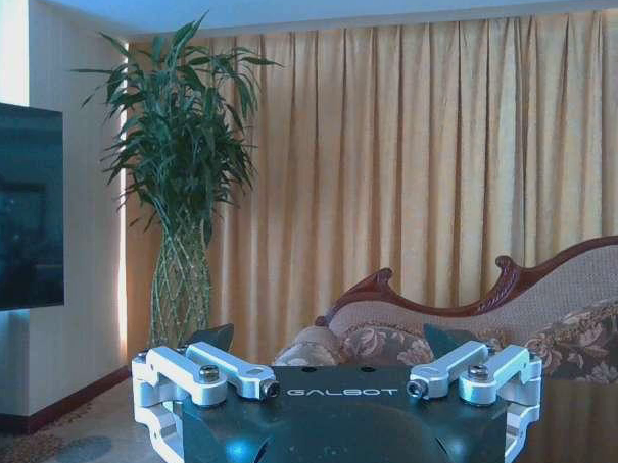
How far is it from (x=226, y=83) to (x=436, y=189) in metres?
1.512

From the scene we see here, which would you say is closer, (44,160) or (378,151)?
(44,160)

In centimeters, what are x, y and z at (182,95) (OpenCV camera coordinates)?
(-61.5, -66.3, 196.0)

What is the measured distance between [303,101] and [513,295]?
167.2cm

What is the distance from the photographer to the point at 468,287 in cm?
240.3

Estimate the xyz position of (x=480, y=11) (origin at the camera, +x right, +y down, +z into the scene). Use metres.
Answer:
(0.979, -1.256, 2.296)

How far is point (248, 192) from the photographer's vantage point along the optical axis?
2657 millimetres

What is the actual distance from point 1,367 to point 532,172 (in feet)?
10.241

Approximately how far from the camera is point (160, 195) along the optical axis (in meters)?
1.967

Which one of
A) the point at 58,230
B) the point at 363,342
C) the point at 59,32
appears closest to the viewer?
the point at 363,342

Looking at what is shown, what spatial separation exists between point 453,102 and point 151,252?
2.169 meters

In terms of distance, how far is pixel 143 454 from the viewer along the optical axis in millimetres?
1895

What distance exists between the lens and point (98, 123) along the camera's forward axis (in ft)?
8.324

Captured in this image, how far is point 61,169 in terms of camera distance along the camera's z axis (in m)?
1.955

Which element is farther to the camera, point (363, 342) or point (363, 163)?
point (363, 163)

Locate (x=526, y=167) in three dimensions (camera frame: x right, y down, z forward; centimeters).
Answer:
(127.8, -37.5, 235.4)

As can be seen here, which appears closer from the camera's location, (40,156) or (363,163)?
(40,156)

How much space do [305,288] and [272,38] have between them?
1.646 meters

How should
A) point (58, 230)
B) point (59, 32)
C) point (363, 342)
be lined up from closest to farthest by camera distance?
point (363, 342), point (58, 230), point (59, 32)

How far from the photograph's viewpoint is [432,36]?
8.048 ft

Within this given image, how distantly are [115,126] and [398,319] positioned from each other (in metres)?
2.177

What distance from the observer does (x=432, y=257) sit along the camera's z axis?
2.461 metres

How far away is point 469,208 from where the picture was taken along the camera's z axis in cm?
238.5
